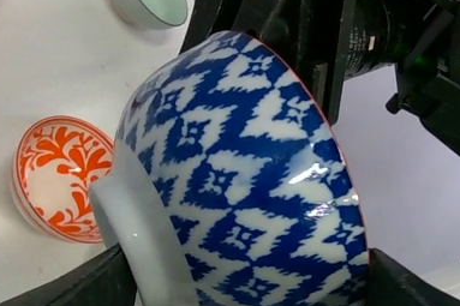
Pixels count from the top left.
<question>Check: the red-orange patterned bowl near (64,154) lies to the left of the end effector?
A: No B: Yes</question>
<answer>B: Yes</answer>
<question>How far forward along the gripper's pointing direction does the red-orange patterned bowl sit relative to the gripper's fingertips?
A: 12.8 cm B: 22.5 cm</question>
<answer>B: 22.5 cm</answer>
